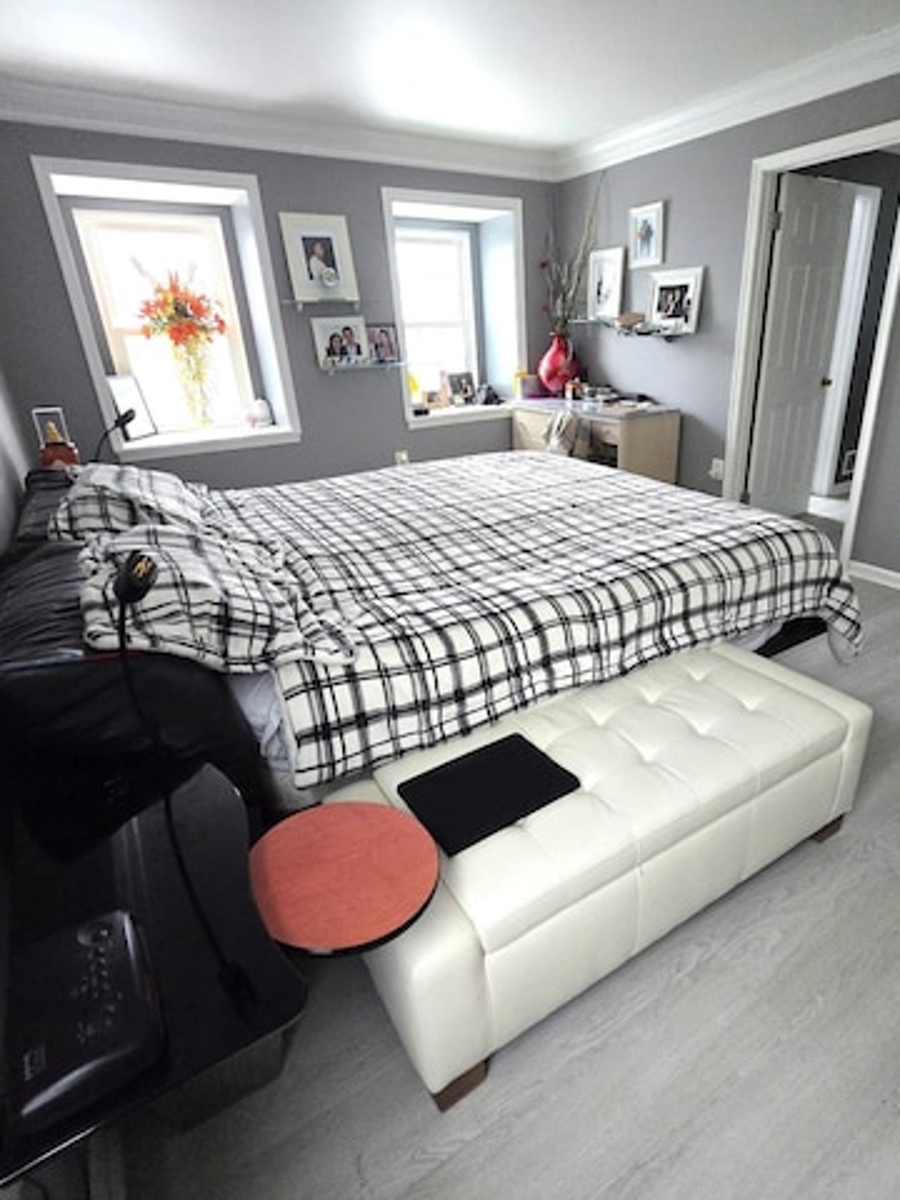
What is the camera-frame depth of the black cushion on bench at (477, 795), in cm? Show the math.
Opposite edges: (420, 823), (551, 756)
Physical span across the view ≈ 30.4 cm
Span in the image = √((551 − 420)² + (823 − 756)²) = 147 px
Focal length ≈ 600 px
Distance from the camera = focal length × physical span ÷ span in the image = 600 × 30.4 ÷ 147 = 124.1 cm
